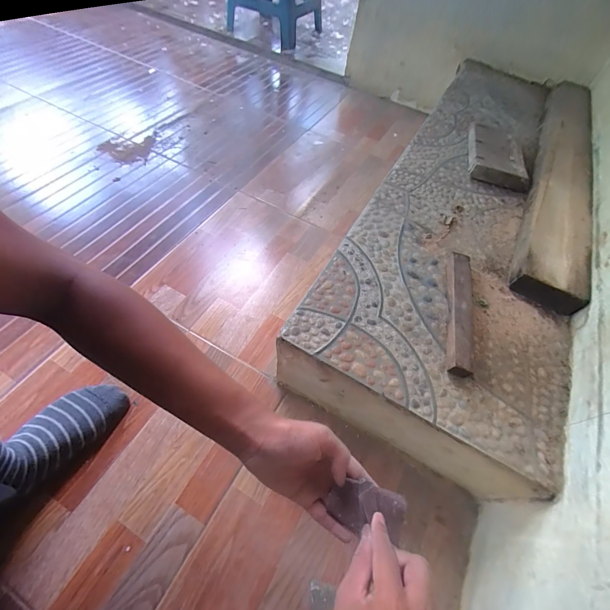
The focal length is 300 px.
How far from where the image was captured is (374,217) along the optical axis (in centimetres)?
54.5

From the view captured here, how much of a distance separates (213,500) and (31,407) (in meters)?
0.345

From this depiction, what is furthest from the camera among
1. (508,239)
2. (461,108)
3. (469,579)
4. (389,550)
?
(461,108)

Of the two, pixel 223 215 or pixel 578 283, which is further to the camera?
pixel 223 215

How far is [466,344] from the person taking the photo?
1.317ft

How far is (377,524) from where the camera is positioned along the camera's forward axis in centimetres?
28.3

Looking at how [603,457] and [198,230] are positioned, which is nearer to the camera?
[603,457]

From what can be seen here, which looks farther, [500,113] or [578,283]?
[500,113]

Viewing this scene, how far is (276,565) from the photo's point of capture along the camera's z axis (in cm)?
41.6

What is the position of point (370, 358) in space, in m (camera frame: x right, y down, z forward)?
(0.087, 0.071, 0.397)

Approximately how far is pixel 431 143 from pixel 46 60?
1306 mm

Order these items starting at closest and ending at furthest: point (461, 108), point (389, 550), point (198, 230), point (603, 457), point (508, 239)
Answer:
point (389, 550)
point (603, 457)
point (508, 239)
point (198, 230)
point (461, 108)

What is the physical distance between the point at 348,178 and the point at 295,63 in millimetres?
820

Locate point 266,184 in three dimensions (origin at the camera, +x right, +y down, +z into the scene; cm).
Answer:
(-10.9, -34.3, 85.4)

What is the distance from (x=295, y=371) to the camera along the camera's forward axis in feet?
1.522

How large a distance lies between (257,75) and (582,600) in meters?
1.730

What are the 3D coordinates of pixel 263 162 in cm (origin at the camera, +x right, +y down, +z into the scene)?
(-13.2, -44.9, 94.6)

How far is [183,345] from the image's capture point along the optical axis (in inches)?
12.28

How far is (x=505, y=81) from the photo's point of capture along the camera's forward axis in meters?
0.990

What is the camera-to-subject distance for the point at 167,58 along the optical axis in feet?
4.308

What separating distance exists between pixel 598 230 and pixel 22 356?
102.2 centimetres

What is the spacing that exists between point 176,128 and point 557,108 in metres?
1.082

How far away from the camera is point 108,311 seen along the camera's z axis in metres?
0.281
